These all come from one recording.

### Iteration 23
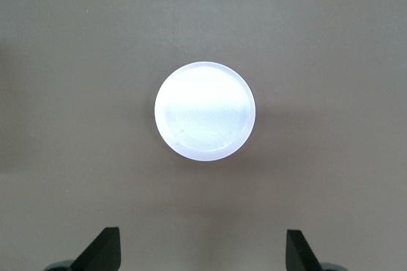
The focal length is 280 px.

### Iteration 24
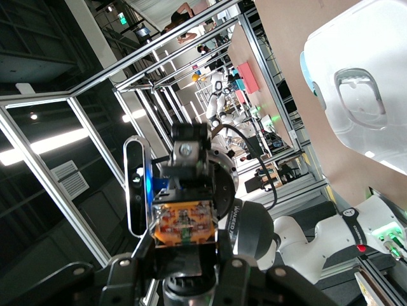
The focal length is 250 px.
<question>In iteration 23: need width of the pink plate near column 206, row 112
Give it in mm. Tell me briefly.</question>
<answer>To fit around the pink plate near column 206, row 112, the fingers should spread 186 mm.</answer>
